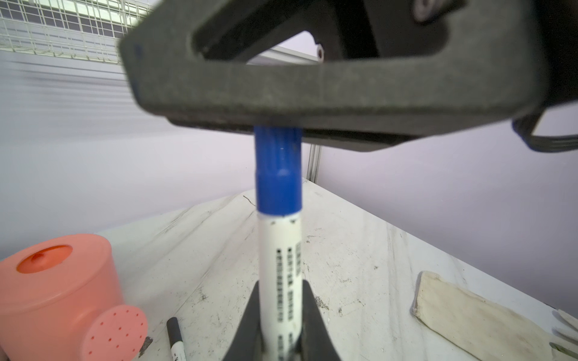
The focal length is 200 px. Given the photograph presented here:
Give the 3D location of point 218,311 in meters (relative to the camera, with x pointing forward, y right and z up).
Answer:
(0.302, -0.097, -0.187)

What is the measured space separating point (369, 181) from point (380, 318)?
0.410 meters

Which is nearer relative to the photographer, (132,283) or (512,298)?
(132,283)

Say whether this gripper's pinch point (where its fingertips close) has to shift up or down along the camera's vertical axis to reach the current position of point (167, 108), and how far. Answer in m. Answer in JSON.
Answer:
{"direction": "up", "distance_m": 0.065}

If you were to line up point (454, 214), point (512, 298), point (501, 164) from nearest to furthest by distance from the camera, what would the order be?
point (512, 298), point (501, 164), point (454, 214)

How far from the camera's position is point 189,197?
1.738ft

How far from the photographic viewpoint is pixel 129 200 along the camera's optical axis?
44.3 cm

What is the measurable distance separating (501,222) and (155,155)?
77.8 cm

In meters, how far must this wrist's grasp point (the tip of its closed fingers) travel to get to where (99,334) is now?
0.163

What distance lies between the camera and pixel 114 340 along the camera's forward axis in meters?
0.158

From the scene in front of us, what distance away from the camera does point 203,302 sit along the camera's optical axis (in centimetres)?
31.2

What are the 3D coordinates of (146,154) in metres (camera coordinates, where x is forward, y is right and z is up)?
(0.437, -0.295, 0.047)

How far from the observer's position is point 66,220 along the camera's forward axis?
38.4 centimetres

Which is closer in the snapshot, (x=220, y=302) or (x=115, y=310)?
(x=115, y=310)

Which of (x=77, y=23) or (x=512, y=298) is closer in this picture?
(x=77, y=23)

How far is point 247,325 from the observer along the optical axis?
59mm

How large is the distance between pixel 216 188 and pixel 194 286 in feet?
0.918

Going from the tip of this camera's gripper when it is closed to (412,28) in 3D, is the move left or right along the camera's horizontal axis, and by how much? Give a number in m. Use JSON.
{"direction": "right", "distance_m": 0.029}

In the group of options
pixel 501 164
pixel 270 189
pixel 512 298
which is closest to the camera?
pixel 270 189

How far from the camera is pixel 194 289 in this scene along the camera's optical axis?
0.331 m

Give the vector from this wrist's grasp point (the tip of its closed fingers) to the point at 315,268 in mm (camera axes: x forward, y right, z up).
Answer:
(302, 62, -115)

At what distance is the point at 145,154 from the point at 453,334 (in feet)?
2.060

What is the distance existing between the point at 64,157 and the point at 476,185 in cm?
84.2

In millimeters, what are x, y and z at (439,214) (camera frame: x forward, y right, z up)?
(528, 406, -89)

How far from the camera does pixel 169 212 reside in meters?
0.502

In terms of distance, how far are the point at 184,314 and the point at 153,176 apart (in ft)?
0.959

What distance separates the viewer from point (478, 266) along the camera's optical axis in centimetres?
48.3
